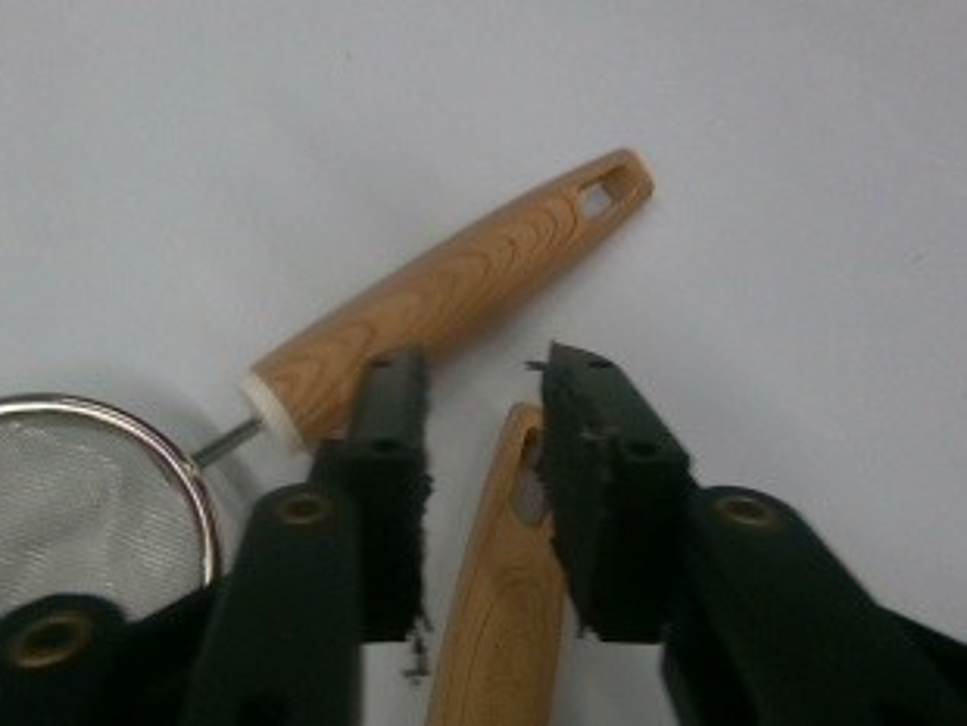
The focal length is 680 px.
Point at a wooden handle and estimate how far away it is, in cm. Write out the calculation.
Position in the image: (466, 281)
Edge pixels: (424, 253), (476, 331)
Apparent span = √((476 − 424)² + (331 − 253)²) = 94 px
Actual span ≈ 2.2 cm
Depth = focal length × actual span ÷ apparent span = 680 × 2.2 ÷ 94 = 15.9 cm
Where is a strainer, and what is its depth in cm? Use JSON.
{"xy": [35, 500], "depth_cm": 14.9}
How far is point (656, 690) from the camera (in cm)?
15.0
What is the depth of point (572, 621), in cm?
15.4
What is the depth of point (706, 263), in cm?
18.7
